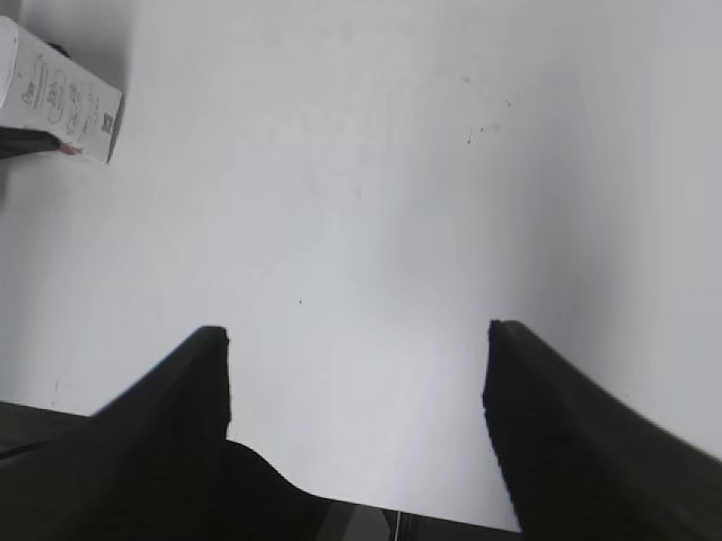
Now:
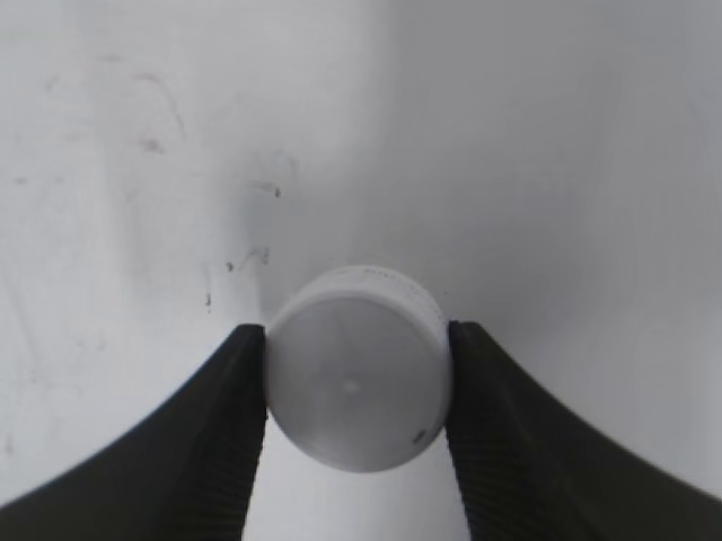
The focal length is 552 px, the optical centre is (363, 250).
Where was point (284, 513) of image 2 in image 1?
[497, 246]
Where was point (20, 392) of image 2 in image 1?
[399, 172]
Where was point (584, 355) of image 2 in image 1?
[643, 198]
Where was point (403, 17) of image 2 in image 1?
[601, 64]
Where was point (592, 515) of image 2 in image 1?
on the gripper
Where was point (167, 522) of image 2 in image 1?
on the gripper
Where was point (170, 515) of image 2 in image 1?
on the gripper
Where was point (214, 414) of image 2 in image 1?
on the gripper
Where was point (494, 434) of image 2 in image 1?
on the gripper
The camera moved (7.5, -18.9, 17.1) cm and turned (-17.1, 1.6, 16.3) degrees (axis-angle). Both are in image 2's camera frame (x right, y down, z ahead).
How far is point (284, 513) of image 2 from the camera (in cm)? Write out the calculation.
In image 1: (497, 246)
Lens distortion: small
Without the rotation = (497, 246) rotated by (17.1, -1.6, -16.3) degrees = (457, 40)
Disparity in y = 40 - 513 = -473 px
Pixels from centre = 40 - 250 = -210 px
Depth = (focal length × move down - pixels from centre × move ahead) / disparity = (552 × (-18.9) - (-210) × 17.1) / (-473) = (-10432.8 - (-3591)) / (-473) = -6841.8 / (-473) = 14.5 cm
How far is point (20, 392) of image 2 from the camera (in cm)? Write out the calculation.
In image 1: (399, 172)
Lens distortion: small
Without the rotation = (399, 172) rotated by (17.1, -1.6, -16.3) degrees = (336, -12)
Disparity in y = -12 - 392 = -404 px
Pixels from centre = -12 - 250 = -262 px
Depth = (focal length × move down - pixels from centre × move ahead) / disparity = (552 × (-18.9) - (-262) × 17.1) / (-404) = (-10432.8 - (-4480.2)) / (-404) = -5952.6 / (-404) = 14.7 cm
